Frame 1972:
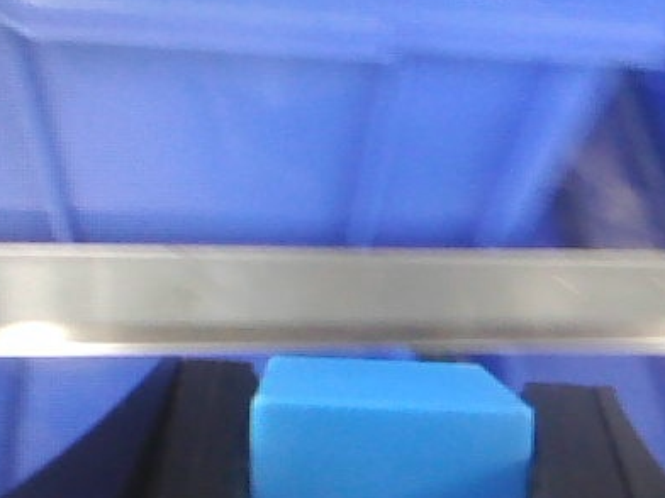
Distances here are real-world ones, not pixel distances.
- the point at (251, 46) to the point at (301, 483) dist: 230 mm
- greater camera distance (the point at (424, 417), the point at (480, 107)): the point at (480, 107)
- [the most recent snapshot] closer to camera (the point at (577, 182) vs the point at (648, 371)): the point at (577, 182)
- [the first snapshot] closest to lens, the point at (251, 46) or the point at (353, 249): the point at (251, 46)
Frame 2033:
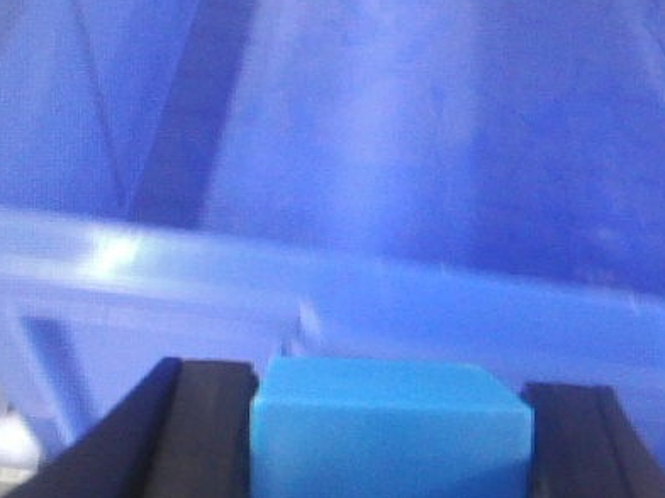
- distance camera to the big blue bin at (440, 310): 199 mm
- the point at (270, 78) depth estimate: 474 mm
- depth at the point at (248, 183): 429 mm
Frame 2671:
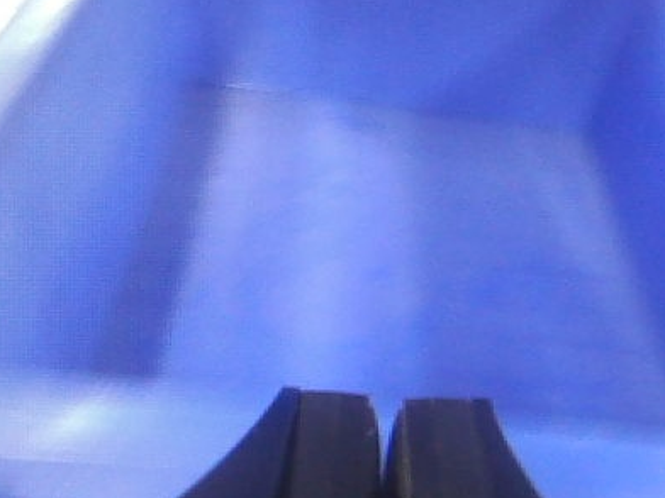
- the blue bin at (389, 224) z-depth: 535 mm
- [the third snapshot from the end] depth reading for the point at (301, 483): 101 mm
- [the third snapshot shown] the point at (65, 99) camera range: 350 mm
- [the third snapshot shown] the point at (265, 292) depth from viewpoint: 475 mm
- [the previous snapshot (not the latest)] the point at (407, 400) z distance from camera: 98 mm
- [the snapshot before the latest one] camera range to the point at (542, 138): 469 mm
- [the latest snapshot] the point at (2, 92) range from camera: 297 mm
